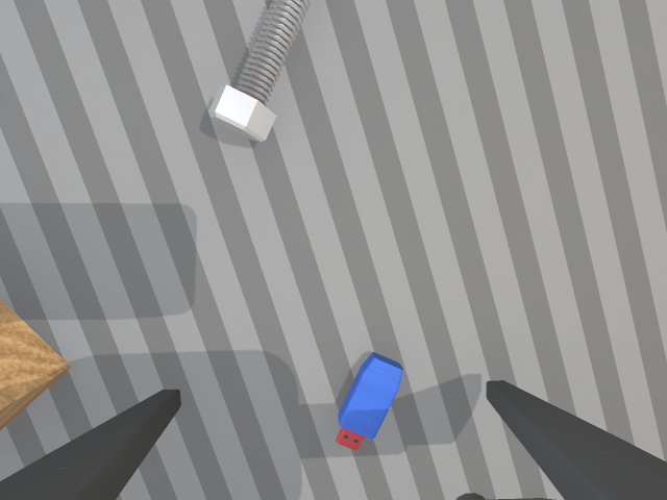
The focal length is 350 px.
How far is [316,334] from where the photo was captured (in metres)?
0.118

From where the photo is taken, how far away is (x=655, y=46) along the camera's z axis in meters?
0.113

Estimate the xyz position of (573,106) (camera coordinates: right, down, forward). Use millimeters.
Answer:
(77, -46, 114)

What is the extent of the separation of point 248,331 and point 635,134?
141 millimetres

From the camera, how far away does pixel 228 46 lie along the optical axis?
0.108 metres

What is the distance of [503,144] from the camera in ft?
0.374

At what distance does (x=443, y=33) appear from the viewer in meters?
0.110

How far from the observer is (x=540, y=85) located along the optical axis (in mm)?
112

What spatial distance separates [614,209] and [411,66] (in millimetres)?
82

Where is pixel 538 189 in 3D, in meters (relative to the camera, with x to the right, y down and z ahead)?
(0.067, -0.020, 0.116)

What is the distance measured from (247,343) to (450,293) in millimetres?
69

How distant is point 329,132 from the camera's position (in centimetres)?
11.1

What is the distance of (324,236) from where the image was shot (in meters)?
0.115

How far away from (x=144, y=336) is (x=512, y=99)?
0.141 meters

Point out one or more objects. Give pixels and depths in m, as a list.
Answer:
- plug (368, 400): 0.113 m
- bolt (261, 73): 0.098 m
